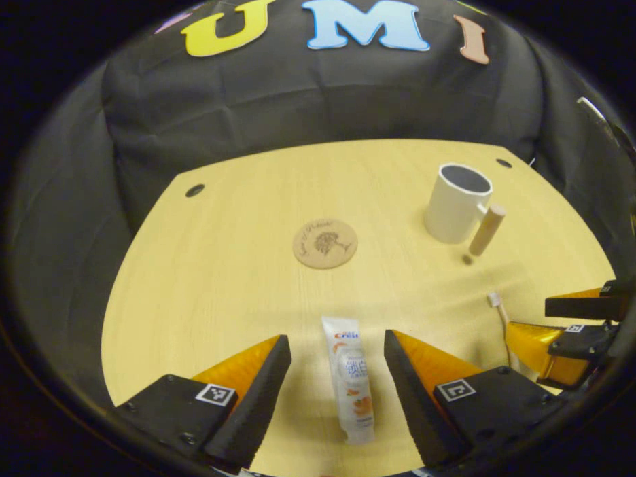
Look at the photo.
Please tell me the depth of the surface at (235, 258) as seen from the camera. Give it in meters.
0.313 meters
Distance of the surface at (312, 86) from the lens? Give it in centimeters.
56.5 centimeters
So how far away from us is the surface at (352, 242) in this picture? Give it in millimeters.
305 millimeters
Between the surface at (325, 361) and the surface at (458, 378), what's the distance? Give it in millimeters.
162 millimeters
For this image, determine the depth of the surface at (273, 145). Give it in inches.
28.7 inches
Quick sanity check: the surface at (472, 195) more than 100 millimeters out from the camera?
yes
